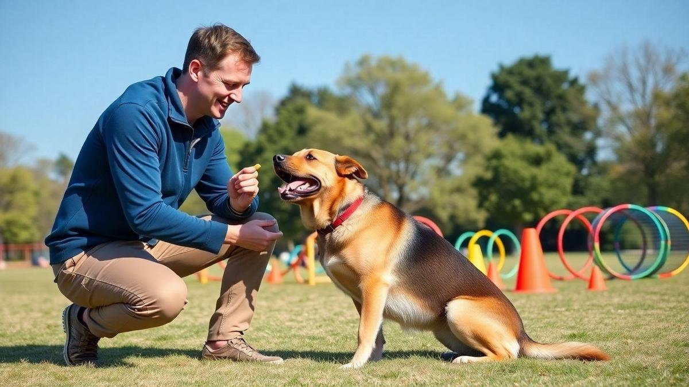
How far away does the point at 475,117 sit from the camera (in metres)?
42.6

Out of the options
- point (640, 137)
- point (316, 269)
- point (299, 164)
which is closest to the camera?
point (299, 164)

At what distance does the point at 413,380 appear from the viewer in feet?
12.8

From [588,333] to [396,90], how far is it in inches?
1470

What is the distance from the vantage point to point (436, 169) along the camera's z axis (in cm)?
4325

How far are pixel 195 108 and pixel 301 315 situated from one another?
412 cm

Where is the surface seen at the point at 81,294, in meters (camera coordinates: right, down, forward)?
(-1.80, 0.69, 4.36)

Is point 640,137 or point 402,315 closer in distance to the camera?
point 402,315

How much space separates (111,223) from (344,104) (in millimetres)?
41960

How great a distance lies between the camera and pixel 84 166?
4.34 metres

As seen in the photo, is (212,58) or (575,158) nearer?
(212,58)

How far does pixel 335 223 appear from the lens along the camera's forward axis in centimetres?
471

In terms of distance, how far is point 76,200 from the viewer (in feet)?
14.1

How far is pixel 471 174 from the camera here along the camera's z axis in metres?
42.1

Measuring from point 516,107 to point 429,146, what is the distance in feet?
36.9

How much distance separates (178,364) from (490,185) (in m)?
37.1

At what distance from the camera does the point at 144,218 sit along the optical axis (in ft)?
13.3

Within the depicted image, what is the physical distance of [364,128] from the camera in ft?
140

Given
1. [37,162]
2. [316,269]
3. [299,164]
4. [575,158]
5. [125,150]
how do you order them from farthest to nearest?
[37,162]
[575,158]
[316,269]
[299,164]
[125,150]

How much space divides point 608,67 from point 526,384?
40159mm

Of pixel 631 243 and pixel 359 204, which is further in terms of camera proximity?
pixel 631 243

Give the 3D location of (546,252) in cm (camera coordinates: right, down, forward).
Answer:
(1442, 421, 4559)

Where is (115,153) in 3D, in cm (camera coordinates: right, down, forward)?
(-147, -25, 410)
